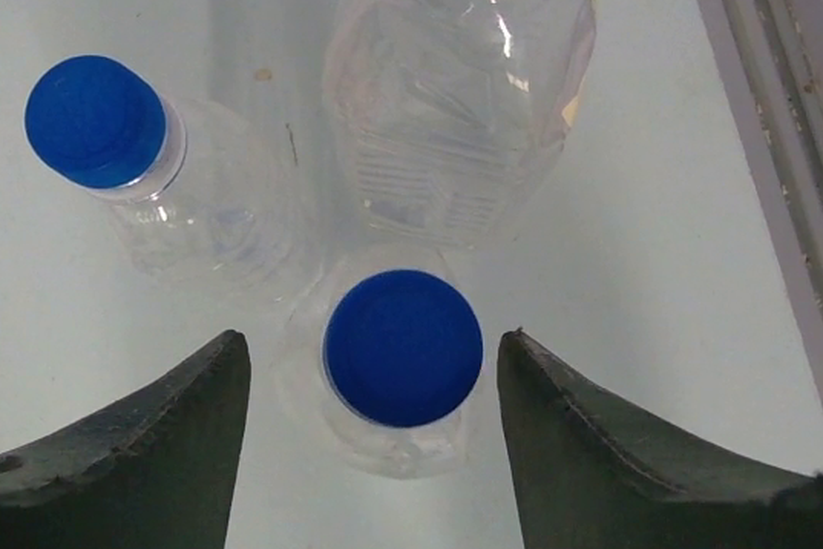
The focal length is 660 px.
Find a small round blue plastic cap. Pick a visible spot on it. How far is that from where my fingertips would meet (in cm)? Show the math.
Where the fingertips would meet: at (371, 346), depth ≈ 14.9 cm
Small round blue plastic cap: at (403, 335), depth ≈ 12.2 cm
Forward = object depth − fingertip depth = 12.2 − 14.9 = -2.7 cm
Right of the fingertips ≈ 0.6 cm
Down from the fingertips ≈ -0.5 cm
Straight-line distance = √(forward² + right² + down²) = √((-2.7)² + 0.6² + (-0.5)²) = 2.8 cm
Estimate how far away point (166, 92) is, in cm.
38.2
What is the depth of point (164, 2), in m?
0.393
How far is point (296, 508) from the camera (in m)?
0.339
